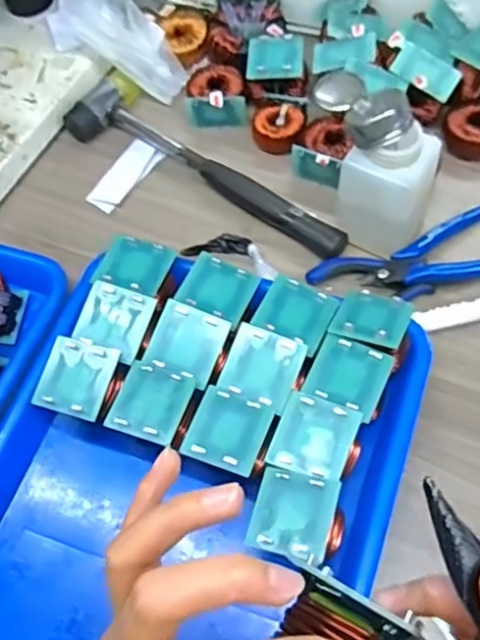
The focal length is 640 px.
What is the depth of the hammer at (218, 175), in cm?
52.0
